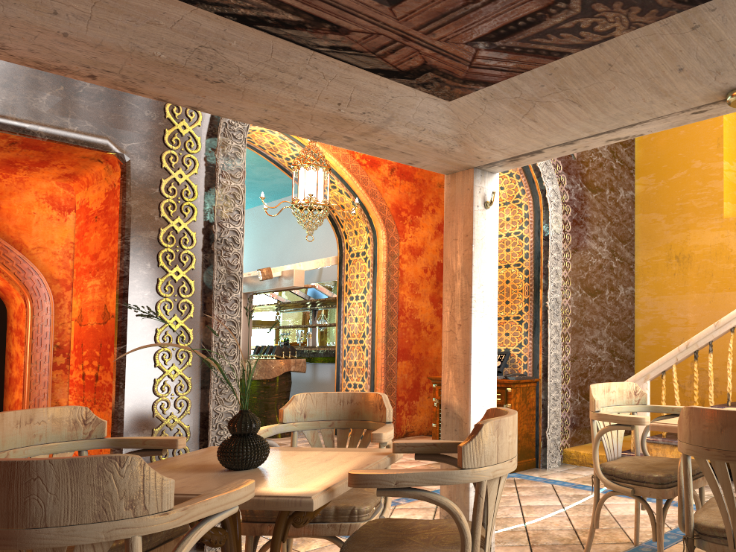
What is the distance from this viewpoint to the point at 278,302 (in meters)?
12.7

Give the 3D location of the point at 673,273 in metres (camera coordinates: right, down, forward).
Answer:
(4.03, -0.07, 7.88)

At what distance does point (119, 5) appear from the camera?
7.62ft

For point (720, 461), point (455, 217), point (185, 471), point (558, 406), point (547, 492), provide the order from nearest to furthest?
1. point (720, 461)
2. point (185, 471)
3. point (455, 217)
4. point (547, 492)
5. point (558, 406)

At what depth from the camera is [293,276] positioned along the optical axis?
10006 mm

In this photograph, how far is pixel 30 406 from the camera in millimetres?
7243

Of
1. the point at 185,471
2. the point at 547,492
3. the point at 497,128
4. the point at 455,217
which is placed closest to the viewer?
the point at 185,471

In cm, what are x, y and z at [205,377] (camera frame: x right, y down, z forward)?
(-113, 74, 493)

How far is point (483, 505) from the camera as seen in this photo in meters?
2.19

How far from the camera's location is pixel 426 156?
138 inches

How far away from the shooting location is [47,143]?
4598mm

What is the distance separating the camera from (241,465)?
2659mm

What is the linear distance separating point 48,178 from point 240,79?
338cm

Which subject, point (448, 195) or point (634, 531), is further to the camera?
point (634, 531)

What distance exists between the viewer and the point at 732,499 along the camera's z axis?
2.30 metres

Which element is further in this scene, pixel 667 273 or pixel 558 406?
pixel 667 273

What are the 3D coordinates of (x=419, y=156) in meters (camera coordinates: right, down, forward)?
(0.27, -0.65, 3.50)

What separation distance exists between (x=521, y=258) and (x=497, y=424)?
5.46m

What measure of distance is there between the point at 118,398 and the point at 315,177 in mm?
4074

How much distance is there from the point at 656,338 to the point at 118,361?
642 cm

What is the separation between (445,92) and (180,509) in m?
1.95

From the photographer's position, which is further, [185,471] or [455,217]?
[455,217]

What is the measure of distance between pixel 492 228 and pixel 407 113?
39.0 inches
